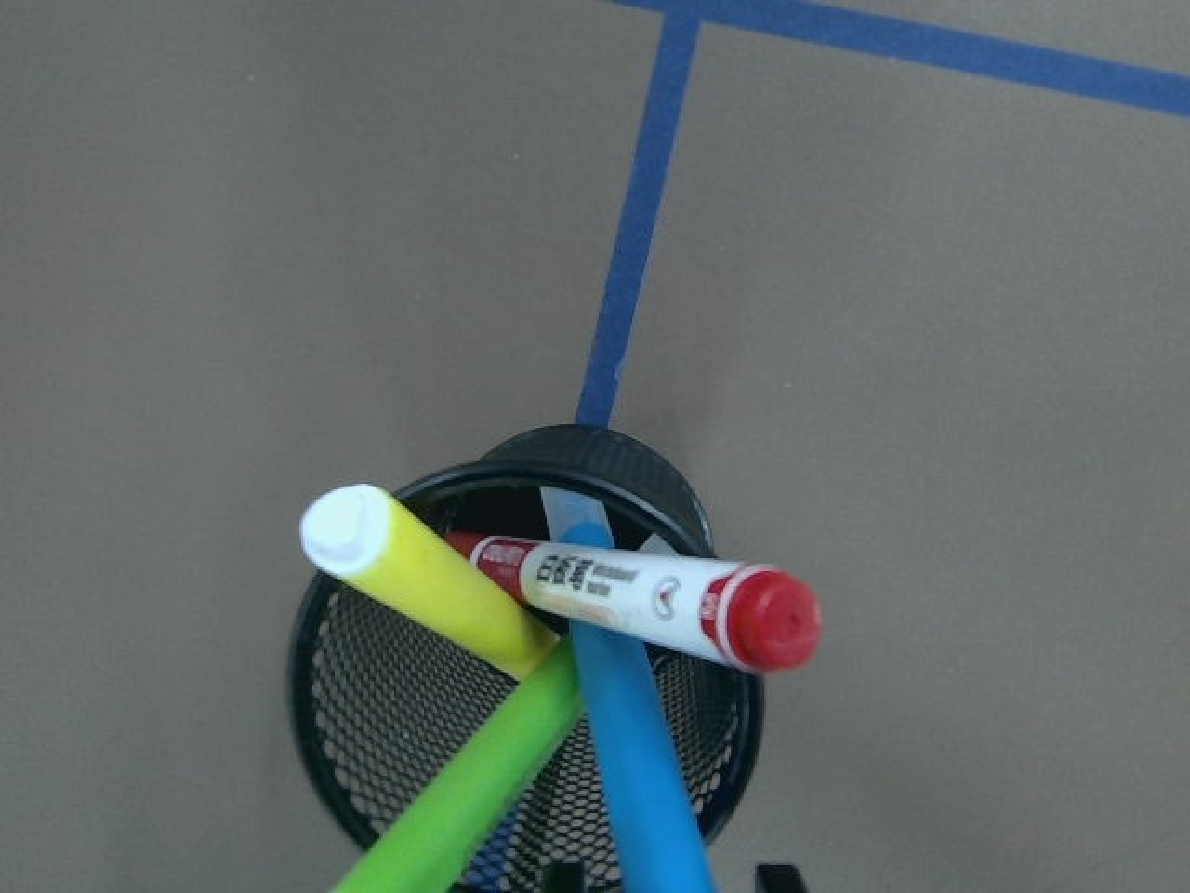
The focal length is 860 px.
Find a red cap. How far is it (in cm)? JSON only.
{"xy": [774, 618], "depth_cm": 12.1}
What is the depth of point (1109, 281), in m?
0.233
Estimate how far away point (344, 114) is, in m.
0.245
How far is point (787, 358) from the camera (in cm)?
24.3
